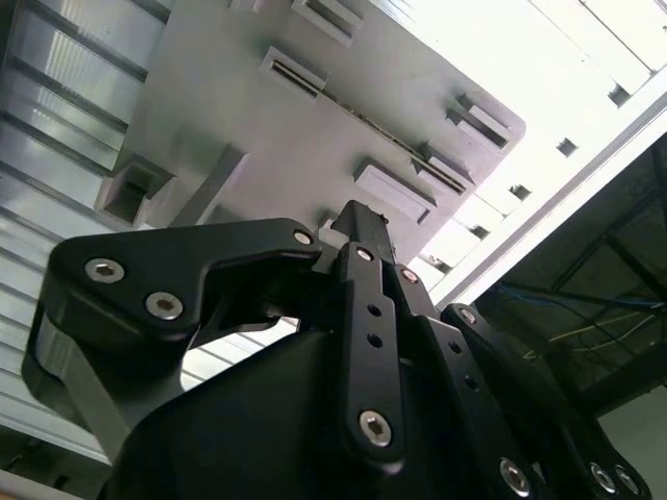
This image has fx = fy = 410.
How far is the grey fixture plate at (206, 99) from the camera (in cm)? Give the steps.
True size ≈ 22.9 cm
Edge pixels: (142, 96), (511, 148)
Size in pixels = √((511 − 142)² + (148 − 96)²) = 373 px
Distance = focal length × true size ÷ size in pixels = 410 × 22.9 ÷ 373 = 25.2 cm
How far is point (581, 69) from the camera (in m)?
0.246
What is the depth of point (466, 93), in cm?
24.8
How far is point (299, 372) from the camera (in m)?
0.079
